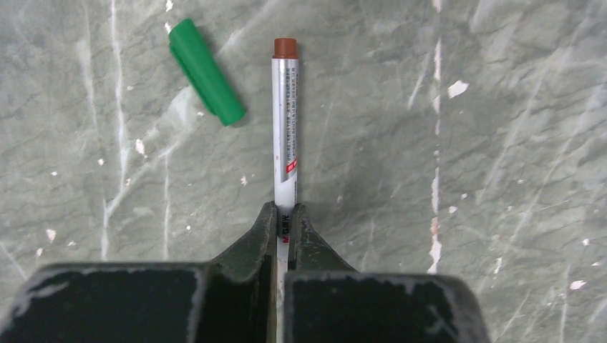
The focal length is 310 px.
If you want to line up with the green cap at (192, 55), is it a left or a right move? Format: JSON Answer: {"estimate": "left"}
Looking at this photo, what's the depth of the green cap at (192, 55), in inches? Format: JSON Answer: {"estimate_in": 4.6}
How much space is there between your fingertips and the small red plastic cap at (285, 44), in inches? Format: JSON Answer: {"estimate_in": 2.9}
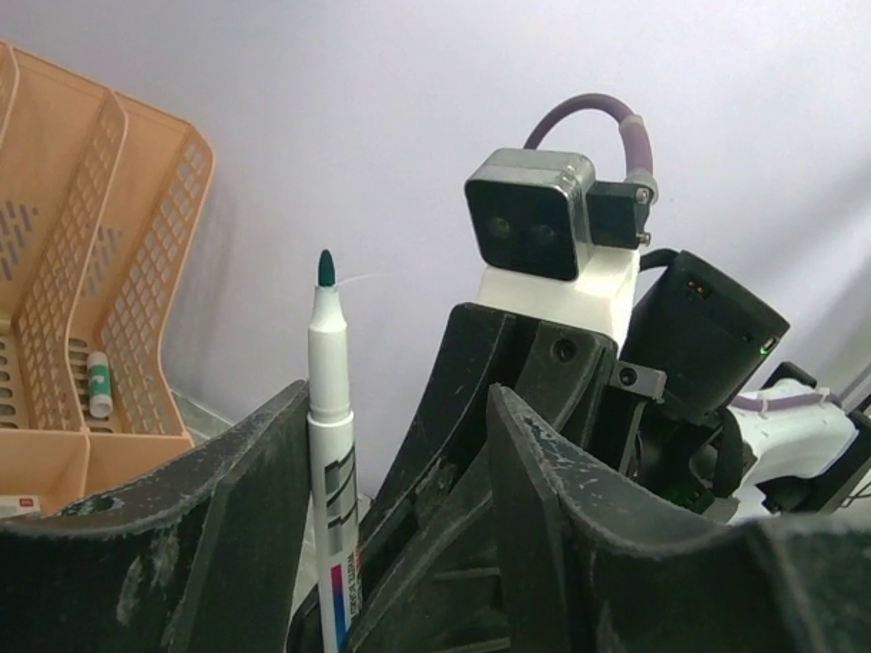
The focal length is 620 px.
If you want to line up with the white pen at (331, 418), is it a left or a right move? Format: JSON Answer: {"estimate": "left"}
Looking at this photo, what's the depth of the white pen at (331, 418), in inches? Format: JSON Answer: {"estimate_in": 5.0}
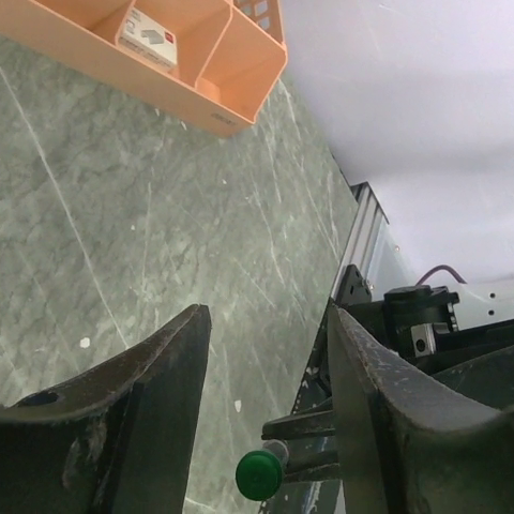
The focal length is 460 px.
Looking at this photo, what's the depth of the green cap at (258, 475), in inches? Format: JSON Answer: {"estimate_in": 4.0}
